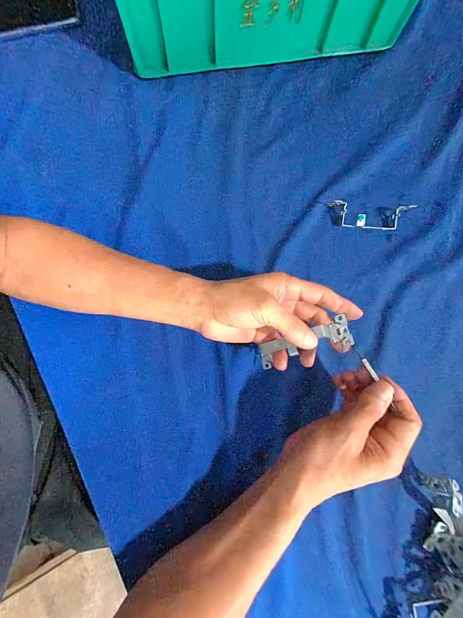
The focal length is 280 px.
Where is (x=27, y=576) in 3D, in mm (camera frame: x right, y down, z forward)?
(-570, 749, 791)

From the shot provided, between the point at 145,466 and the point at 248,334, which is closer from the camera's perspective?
the point at 248,334

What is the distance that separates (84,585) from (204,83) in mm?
1254

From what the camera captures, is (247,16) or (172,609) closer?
(172,609)

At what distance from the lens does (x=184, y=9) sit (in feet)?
1.154

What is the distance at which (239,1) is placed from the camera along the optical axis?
1.136ft

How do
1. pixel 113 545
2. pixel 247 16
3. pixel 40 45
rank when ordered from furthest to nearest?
pixel 40 45 > pixel 247 16 > pixel 113 545

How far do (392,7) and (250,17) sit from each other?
19.1 centimetres

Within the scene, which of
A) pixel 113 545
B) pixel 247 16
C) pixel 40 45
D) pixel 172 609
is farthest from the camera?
pixel 40 45

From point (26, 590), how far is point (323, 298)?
1175mm

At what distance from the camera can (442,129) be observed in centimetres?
41.7

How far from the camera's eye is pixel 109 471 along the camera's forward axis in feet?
1.071

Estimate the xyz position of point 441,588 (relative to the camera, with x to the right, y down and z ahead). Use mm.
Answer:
(209, 278, 281)

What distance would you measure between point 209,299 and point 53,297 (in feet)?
0.554

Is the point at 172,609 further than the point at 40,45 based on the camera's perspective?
No

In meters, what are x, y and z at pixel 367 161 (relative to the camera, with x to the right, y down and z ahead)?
(0.191, -0.207, 0.396)

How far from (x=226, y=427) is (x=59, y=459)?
0.814 ft

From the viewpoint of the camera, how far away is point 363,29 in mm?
398

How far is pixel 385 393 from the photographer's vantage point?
0.834 feet

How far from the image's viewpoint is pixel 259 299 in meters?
0.256

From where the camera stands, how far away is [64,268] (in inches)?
11.19

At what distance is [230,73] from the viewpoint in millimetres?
414

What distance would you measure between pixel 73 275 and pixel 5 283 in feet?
0.231
